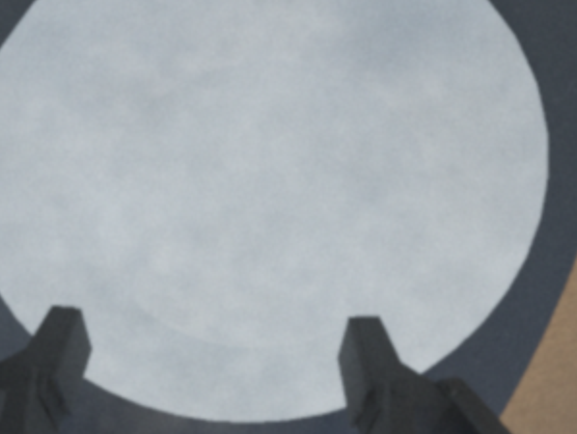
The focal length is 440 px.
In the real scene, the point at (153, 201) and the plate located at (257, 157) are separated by 4.4 cm, point to point.
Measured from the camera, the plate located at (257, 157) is 16.1 cm away.
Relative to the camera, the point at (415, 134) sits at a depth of 16.3 cm.
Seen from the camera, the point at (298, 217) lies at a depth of 17.7 cm.
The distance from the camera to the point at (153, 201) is 16.4 cm.
